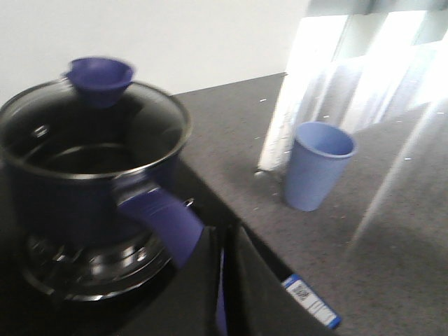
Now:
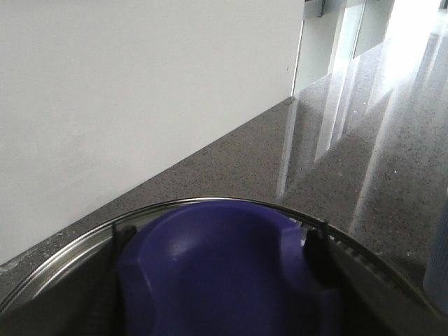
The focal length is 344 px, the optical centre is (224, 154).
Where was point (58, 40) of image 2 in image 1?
out of view
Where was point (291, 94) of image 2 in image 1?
[285, 70]
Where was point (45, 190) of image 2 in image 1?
hidden
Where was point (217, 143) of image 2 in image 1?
[208, 89]
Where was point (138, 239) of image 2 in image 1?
on the gripper
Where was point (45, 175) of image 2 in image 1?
hidden
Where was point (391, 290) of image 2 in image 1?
on the gripper
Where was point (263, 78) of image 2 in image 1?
[259, 49]
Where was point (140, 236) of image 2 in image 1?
on the gripper
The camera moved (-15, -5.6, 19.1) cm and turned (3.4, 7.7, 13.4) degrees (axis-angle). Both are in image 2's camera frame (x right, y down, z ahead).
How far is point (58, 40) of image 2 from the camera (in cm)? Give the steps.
In image 1: out of view, so can't triangulate
Depth by eye ≈ 30.3 cm
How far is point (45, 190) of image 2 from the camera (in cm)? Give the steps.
In image 1: hidden, so can't triangulate
Depth by eye ≈ 34.7 cm
